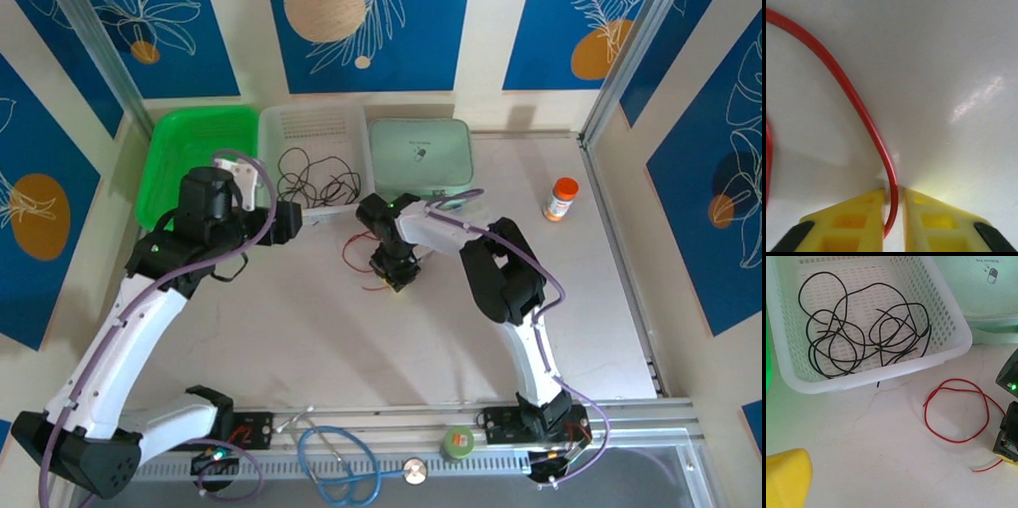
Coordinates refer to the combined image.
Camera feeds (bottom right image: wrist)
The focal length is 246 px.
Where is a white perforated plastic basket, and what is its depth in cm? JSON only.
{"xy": [947, 304], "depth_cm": 39.1}
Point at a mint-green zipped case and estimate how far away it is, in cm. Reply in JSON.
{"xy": [990, 283], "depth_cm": 45.7}
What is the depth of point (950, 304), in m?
0.39
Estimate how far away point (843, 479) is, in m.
0.34
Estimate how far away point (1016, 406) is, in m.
0.34
